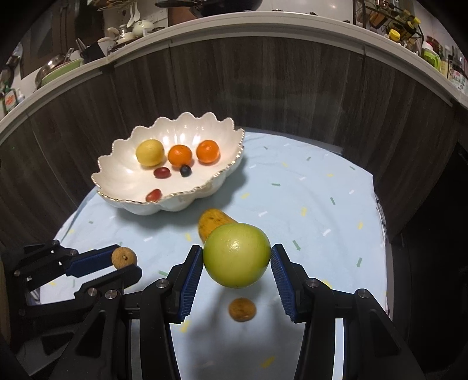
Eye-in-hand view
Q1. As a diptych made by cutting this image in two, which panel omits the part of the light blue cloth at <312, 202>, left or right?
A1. Left.

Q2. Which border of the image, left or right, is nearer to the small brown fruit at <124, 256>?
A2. Left.

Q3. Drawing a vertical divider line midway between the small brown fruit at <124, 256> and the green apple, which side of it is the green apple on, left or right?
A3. Right.

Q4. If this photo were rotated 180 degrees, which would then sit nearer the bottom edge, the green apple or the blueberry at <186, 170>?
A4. The blueberry.

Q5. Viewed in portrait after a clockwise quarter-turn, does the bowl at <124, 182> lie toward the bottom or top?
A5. Top.

